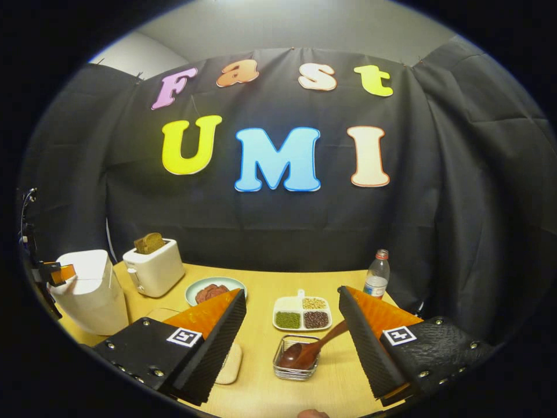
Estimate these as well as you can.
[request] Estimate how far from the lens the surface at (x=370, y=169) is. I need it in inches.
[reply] About 26.6 inches.
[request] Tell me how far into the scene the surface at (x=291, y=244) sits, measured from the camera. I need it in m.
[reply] About 0.734 meters.
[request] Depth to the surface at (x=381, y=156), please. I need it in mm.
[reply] About 670 millimeters.
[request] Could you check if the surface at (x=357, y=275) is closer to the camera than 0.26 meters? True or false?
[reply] False.
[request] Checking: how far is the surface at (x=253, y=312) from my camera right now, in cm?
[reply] About 44.4 centimeters.
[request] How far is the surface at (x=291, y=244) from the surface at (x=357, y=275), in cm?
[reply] About 29.7 centimeters.
